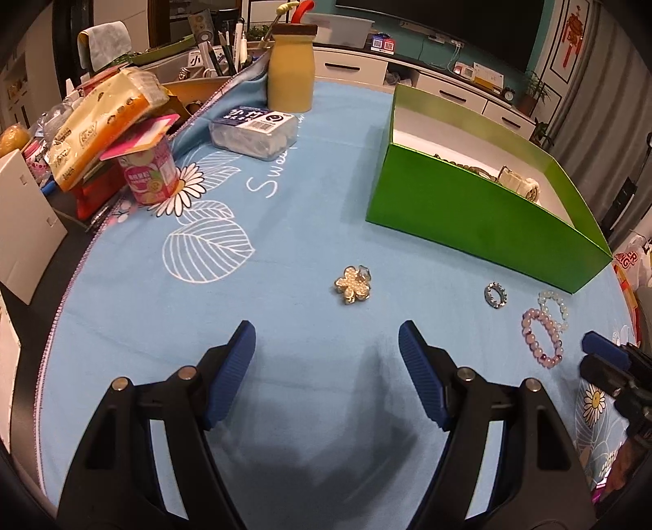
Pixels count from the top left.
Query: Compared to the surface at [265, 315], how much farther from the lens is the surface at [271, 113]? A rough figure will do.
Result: 0.09 meters.
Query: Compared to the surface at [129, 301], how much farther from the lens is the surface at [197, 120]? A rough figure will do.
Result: 0.08 meters.
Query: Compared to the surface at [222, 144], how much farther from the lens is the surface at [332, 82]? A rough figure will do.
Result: 0.16 meters.
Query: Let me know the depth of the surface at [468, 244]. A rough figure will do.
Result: 0.19 meters.
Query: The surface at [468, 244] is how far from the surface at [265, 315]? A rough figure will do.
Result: 0.17 meters.
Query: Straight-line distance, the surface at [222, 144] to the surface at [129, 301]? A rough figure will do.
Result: 0.19 meters.
